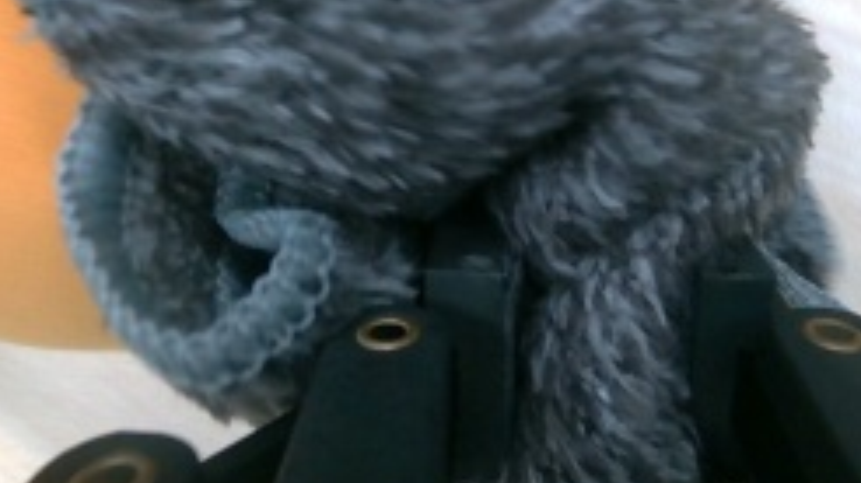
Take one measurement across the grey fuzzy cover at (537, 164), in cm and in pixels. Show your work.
True size ≈ 8.5 cm
Edge pixels: (61, 164), (803, 164)
Apparent size = 803 − 61 = 742 px
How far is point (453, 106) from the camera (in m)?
0.075
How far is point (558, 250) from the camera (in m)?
0.081
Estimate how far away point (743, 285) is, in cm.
7.6
